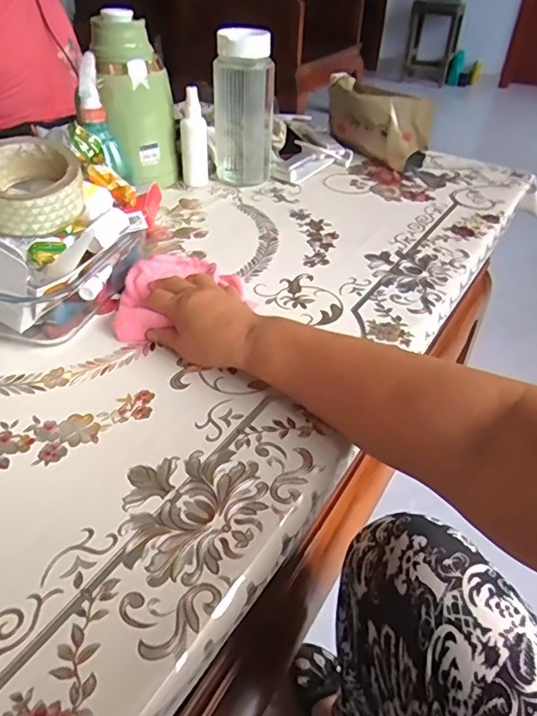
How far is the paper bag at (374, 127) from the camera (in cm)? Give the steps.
Endpoints: (329, 107), (429, 139)
True size ≈ 18.8 cm
Size in pixels = √((429 − 329)² + (139 − 107)²) = 105 px
Focal length ≈ 510 px
Depth = focal length × true size / size in pixels = 510 × 18.8 / 105 = 91.3 cm
